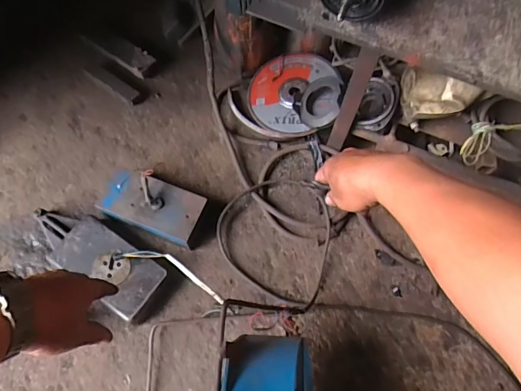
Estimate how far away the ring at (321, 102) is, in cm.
73.1
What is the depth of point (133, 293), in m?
0.653
